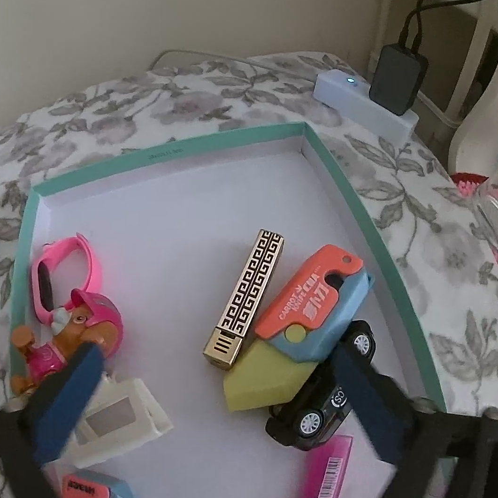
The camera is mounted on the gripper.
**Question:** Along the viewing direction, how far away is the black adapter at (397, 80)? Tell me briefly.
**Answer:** Depth: 18.6 cm.

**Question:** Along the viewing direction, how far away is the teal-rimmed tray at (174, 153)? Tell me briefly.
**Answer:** Depth: 20.7 cm.

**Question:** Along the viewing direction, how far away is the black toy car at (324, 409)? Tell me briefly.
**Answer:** Depth: 10.8 cm.

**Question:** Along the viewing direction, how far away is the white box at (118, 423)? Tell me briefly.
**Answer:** Depth: 11.5 cm.

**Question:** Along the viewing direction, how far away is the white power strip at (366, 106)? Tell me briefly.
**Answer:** Depth: 22.9 cm.

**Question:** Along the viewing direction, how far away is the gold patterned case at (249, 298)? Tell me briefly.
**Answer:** Depth: 14.7 cm.

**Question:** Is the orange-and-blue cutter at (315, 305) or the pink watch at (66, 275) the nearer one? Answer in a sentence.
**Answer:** The orange-and-blue cutter is nearer the lens.

